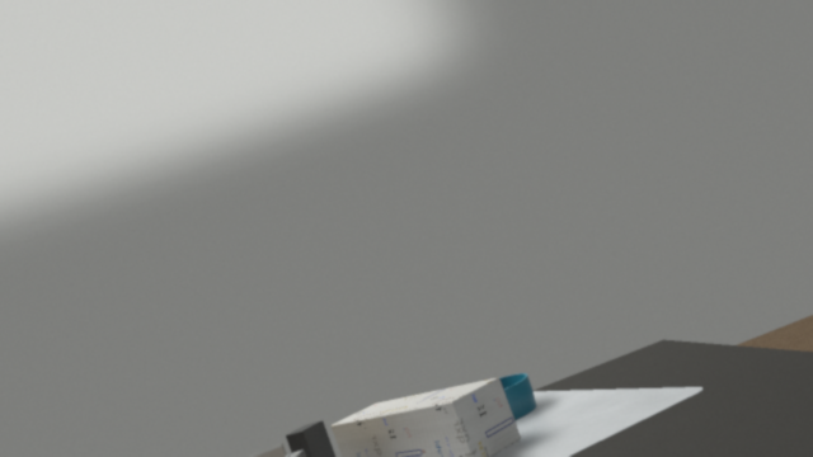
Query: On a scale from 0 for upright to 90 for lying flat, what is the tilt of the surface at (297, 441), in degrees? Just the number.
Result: 1
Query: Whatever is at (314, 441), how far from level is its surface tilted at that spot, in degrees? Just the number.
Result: 89
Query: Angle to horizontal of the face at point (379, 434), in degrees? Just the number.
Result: 90
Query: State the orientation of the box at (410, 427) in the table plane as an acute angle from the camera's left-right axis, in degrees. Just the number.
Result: 48
